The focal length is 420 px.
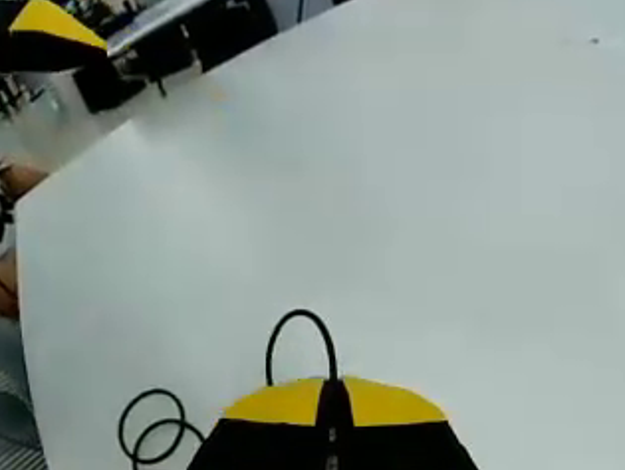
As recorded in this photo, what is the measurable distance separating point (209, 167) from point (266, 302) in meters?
0.173

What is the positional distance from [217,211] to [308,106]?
151 mm

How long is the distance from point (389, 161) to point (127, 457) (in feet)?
0.828

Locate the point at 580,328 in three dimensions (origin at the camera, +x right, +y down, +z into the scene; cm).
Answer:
(12.1, 4.7, 16.2)

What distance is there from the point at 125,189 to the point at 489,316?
34.1cm

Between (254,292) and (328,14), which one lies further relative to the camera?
(328,14)

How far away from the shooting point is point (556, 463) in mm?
127

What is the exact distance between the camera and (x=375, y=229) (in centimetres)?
25.0

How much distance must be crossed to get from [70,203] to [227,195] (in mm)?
216

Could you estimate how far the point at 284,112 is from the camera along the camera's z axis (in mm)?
399

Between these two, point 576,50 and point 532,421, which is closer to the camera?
point 532,421

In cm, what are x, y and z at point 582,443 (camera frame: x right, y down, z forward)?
(10.3, 8.8, 12.7)

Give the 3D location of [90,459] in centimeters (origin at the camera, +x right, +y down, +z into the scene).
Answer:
(-12.1, 12.8, 18.5)

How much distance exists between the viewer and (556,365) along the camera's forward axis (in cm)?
15.5

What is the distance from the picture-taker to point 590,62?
0.306 meters

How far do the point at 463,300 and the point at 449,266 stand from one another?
0.024 metres

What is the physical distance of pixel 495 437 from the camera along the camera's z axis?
14.5 cm

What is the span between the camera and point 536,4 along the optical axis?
0.438 meters

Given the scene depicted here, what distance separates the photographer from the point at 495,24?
422 mm

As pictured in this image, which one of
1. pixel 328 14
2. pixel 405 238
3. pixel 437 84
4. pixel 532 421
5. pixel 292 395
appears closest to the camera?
pixel 292 395

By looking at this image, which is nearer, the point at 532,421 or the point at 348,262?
the point at 532,421

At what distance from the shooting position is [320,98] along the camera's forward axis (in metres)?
0.400

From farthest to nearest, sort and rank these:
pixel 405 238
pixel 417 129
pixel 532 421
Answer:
1. pixel 417 129
2. pixel 405 238
3. pixel 532 421
